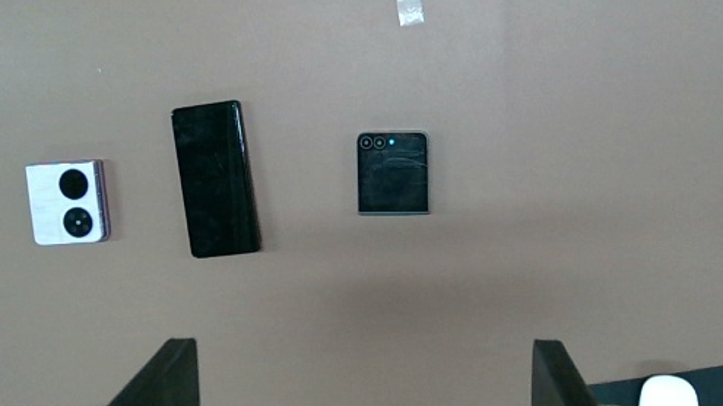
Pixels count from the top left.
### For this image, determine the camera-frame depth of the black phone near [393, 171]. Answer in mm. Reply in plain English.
Looking through the camera, the black phone near [393, 171] is about 567 mm away.

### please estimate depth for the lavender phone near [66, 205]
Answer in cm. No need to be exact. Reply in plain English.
Relative to the camera, the lavender phone near [66, 205] sits at a depth of 58 cm.

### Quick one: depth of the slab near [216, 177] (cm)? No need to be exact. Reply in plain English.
The slab near [216, 177] is at a depth of 58 cm.

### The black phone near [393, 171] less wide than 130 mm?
Yes

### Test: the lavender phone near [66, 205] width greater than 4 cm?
Yes

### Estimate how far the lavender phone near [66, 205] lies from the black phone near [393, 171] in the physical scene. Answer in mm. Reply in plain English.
Measured point to point, the black phone near [393, 171] and the lavender phone near [66, 205] are 342 mm apart.

